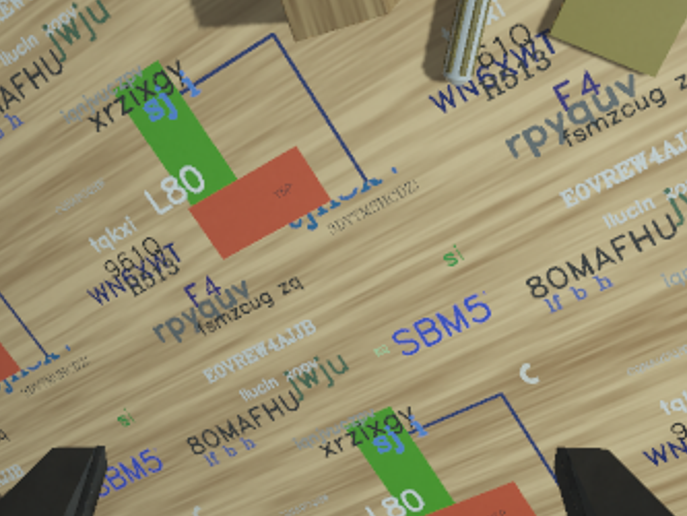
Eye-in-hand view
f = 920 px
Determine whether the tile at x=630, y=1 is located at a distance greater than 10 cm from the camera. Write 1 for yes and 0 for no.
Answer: 1
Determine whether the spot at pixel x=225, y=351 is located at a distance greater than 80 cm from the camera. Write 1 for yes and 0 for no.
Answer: 0
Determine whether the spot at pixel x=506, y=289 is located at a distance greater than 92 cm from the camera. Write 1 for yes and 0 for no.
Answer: 0
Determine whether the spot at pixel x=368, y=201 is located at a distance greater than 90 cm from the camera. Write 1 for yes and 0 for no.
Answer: 0
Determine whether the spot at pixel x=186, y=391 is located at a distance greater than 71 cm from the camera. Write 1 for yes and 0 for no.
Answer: 0
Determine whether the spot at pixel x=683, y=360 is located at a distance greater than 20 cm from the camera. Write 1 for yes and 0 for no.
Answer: 1
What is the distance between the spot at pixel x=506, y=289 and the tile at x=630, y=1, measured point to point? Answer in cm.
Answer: approx 13.9 cm
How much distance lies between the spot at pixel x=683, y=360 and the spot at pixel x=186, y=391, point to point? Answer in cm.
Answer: Around 24.5 cm, point to point.
